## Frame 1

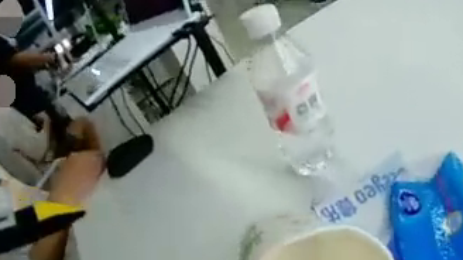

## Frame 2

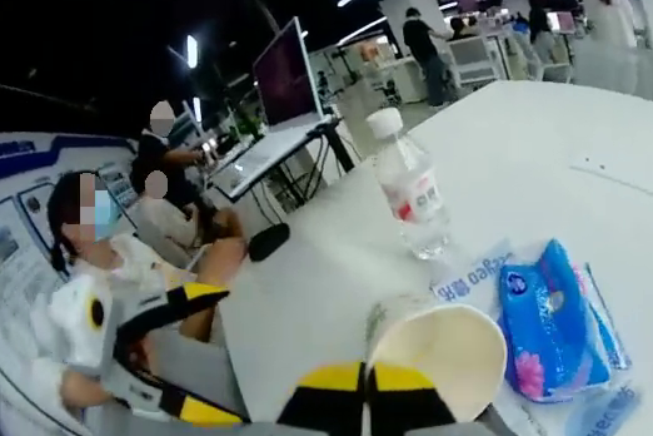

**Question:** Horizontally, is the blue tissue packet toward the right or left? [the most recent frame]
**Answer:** Right.

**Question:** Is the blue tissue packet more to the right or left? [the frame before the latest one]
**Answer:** Right.

